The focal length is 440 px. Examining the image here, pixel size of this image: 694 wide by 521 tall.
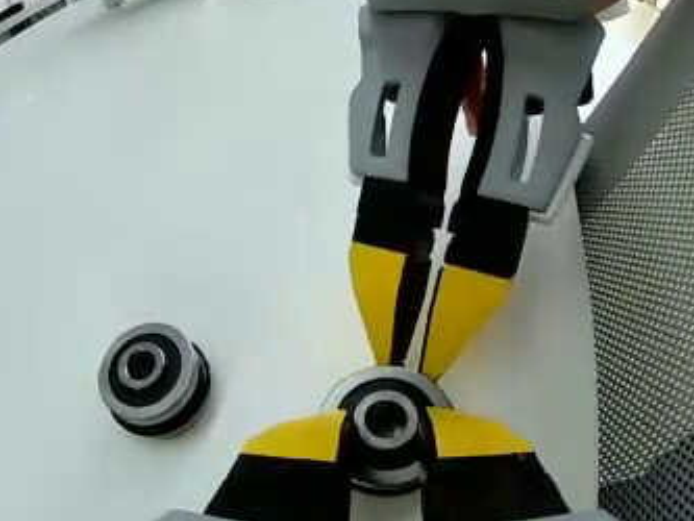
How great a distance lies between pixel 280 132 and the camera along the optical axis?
0.282 meters

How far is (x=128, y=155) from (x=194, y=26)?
32.0cm

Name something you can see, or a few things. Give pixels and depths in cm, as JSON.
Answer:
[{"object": "wheel", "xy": [384, 419], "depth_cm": 13.6}]

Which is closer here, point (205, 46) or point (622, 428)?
point (622, 428)

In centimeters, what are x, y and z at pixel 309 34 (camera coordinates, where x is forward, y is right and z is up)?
(41.7, -4.5, 23.3)

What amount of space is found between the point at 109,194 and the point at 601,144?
1.024 ft

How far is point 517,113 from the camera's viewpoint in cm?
11.7

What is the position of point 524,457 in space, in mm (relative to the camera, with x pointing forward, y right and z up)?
(86, 38, -45)

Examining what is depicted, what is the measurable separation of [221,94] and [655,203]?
0.319 metres

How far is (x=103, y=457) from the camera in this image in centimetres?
14.1

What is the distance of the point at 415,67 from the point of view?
12.7 cm

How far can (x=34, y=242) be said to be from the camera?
0.761 feet

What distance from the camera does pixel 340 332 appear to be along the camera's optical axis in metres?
0.175

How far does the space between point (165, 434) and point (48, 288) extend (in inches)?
4.84

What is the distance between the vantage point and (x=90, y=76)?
1.408 feet

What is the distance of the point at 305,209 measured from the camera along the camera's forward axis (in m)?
0.226

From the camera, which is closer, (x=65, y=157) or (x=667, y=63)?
(x=667, y=63)

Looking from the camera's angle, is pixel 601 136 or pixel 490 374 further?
pixel 601 136
